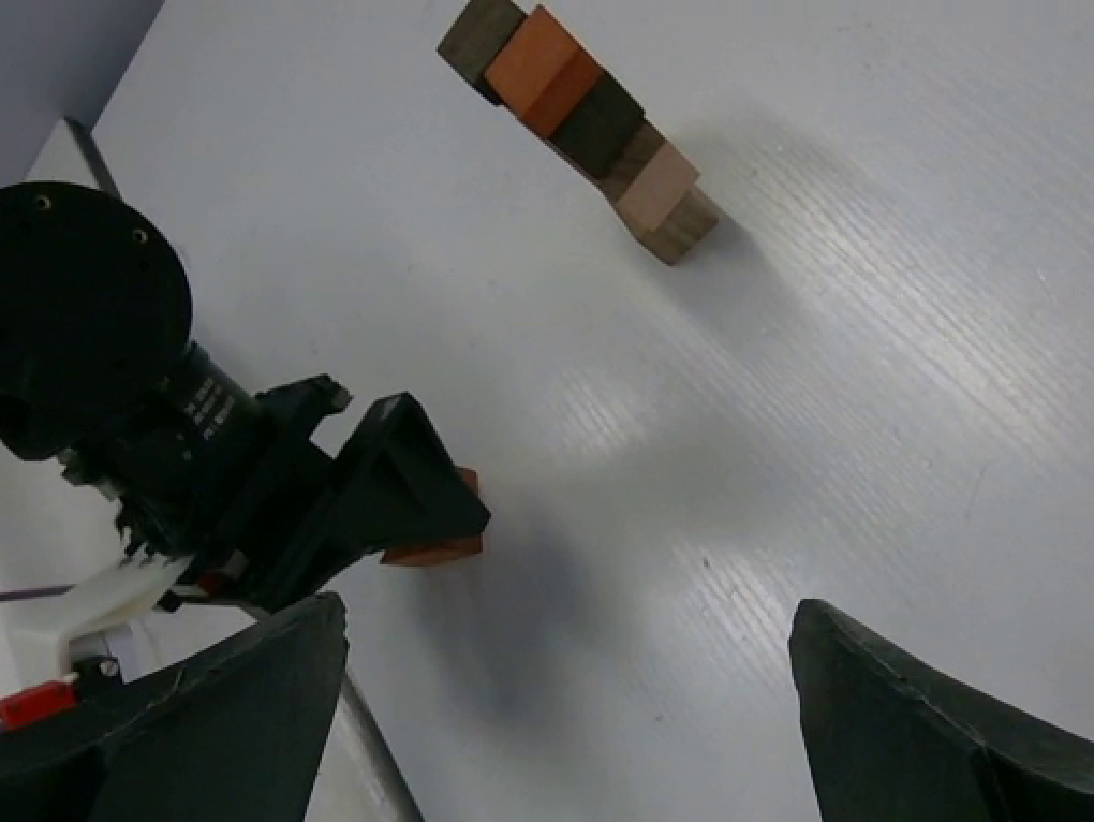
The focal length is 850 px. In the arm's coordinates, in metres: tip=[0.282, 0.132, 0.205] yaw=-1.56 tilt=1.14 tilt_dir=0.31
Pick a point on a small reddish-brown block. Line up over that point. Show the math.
Small reddish-brown block: pixel (543, 74)
Where the gripper would land: (870, 638)
Error right in the image ≈ -0.063 m
Error up in the image ≈ 0.180 m
Image right, in the arm's axes = (cos(yaw), sin(yaw)) = (cos(-1.56), sin(-1.56)) = (0.011, -1.000)
Image up, in the arm's axes = (-sin(yaw), cos(yaw)) = (1.000, 0.011)
Move = error right × image right + error up × image up = -0.063 × (0.011, -1.000) + 0.180 × (1.000, 0.011) = (0.179, 0.065) m
Goal = tip + move = (0.282, 0.132) + (0.179, 0.065) = (0.461, 0.197) m
Length of the move = √(0.179² + 0.065²) = 0.190 m
Lined up before the move (within 0.02 m)? 0.190 ≥ 0.02, so no
